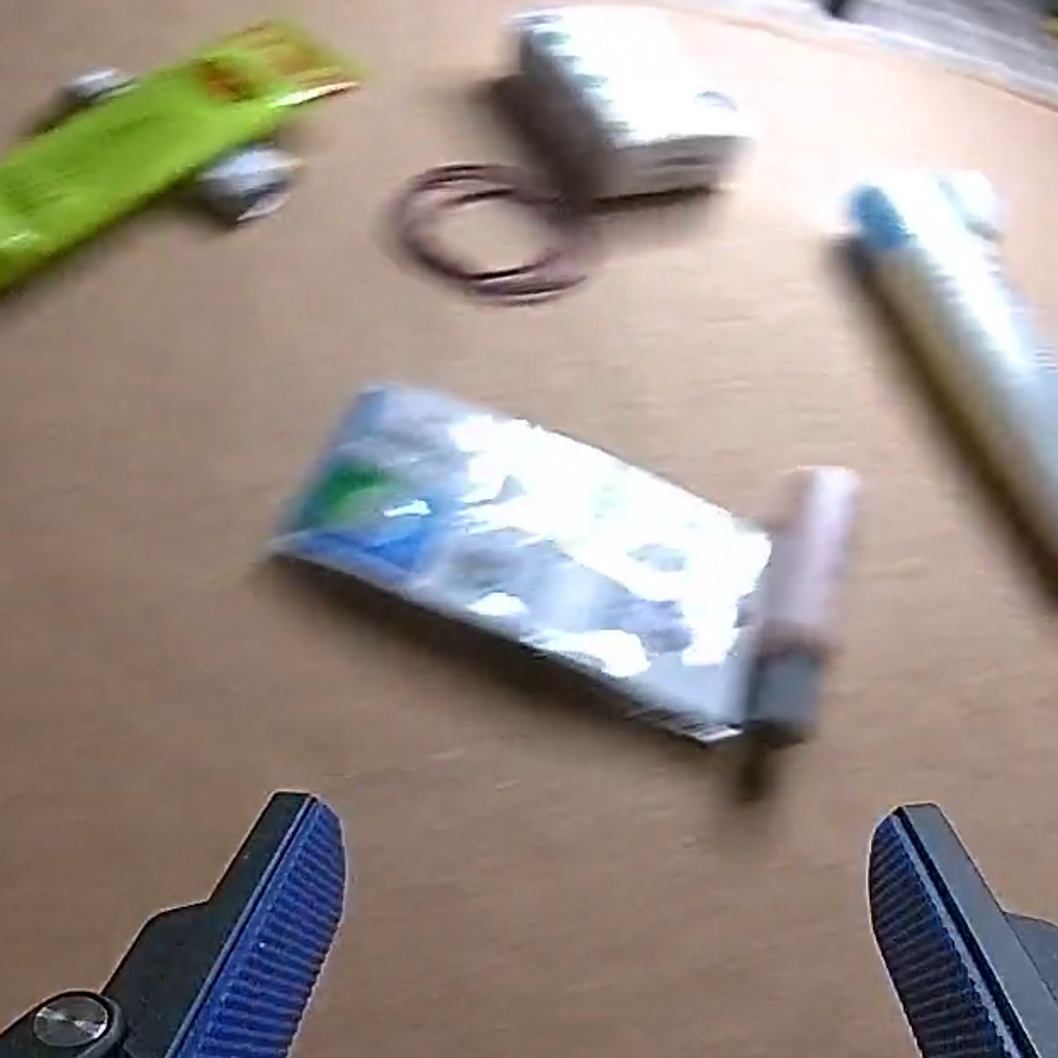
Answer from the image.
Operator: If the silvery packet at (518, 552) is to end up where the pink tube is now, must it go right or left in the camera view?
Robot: right
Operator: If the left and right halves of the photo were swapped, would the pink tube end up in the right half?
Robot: no
